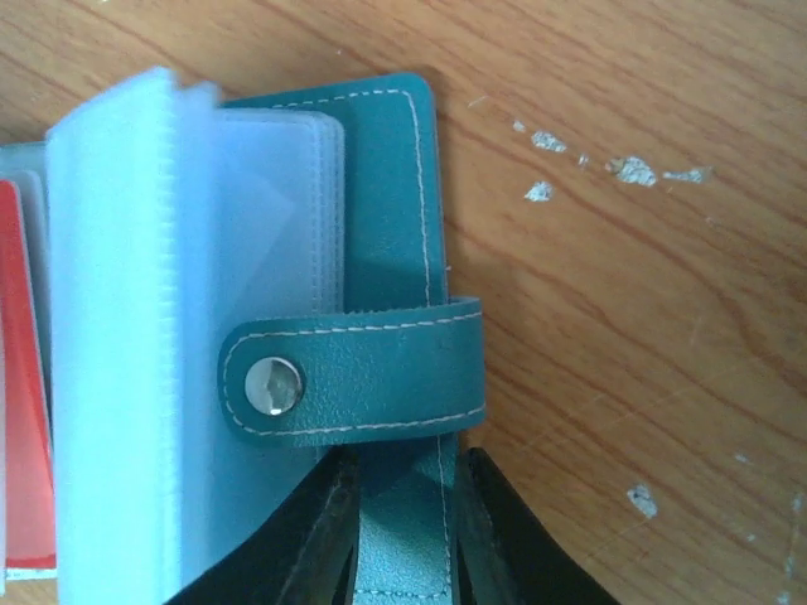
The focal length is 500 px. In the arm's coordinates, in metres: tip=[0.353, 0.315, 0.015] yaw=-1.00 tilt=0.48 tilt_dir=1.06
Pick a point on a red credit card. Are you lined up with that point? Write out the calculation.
Red credit card: pixel (29, 473)
Where the gripper would land: (410, 468)
Gap right in the image ≈ -0.078 m
Gap up in the image ≈ -0.002 m
Image right, in the arm's axes = (cos(yaw), sin(yaw)) = (cos(-1.00), sin(-1.00)) = (0.540, -0.841)
Image up, in the arm's axes = (-sin(yaw), cos(yaw)) = (0.841, 0.540)
Move = gap right × image right + gap up × image up = -0.078 × (0.540, -0.841) + (-0.002) × (0.841, 0.540) = (-0.044, 0.065) m
New position = tip + move = (0.353, 0.315) + (-0.044, 0.065) = (0.309, 0.380) m
Distance to move = √((-0.044)² + 0.065²) = 0.078 m
Lined up (within 0.02 m)? 0.078 ≥ 0.02, so no
